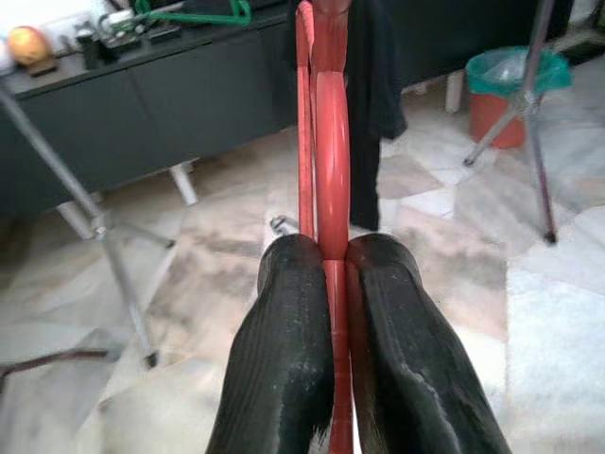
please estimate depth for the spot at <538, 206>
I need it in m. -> 1.103 m
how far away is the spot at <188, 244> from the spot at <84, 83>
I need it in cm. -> 53.7 cm
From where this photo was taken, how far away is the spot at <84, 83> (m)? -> 1.001 m
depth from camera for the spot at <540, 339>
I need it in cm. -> 82.5 cm
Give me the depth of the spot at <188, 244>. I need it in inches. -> 49.3 in
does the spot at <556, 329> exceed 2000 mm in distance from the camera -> no
